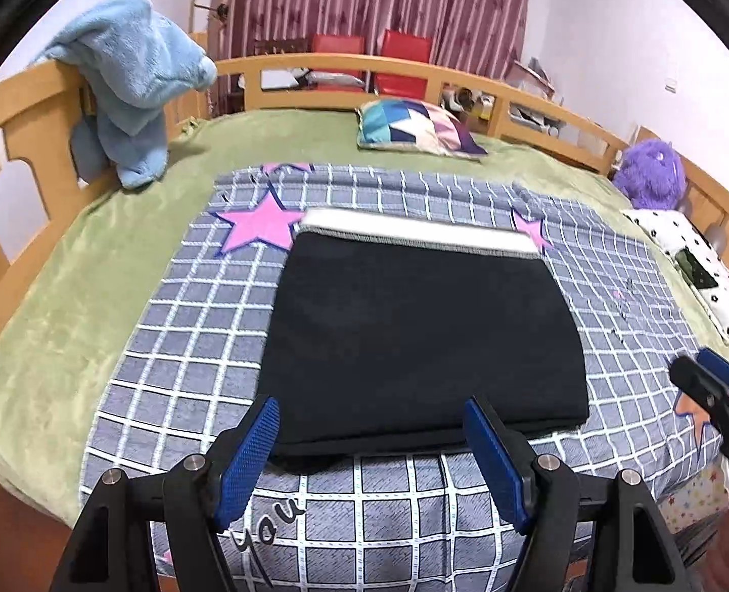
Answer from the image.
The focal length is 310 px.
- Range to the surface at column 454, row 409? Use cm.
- Approximately 22.1 centimeters
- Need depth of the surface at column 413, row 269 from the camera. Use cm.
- Approximately 32.9 centimeters
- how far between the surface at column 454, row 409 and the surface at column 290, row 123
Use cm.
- Approximately 96.9 centimeters
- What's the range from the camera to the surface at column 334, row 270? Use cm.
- Approximately 32.4 centimeters
